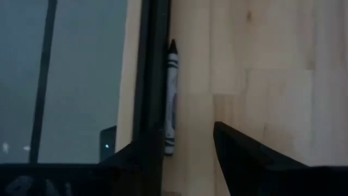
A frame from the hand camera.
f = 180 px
(1) How long is a straight line from the fingertips to the dark rail at x=149, y=76?
a. 71 mm
b. 46 mm
Solution: b. 46 mm
